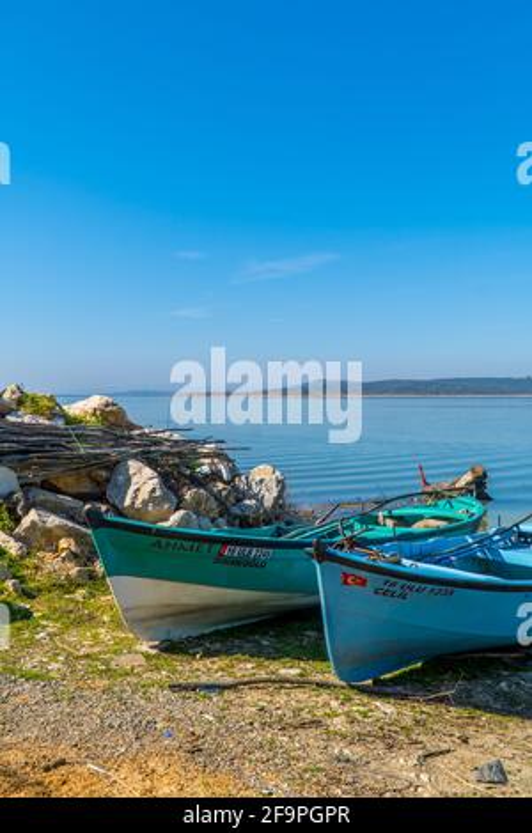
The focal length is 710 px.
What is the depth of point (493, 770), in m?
6.25
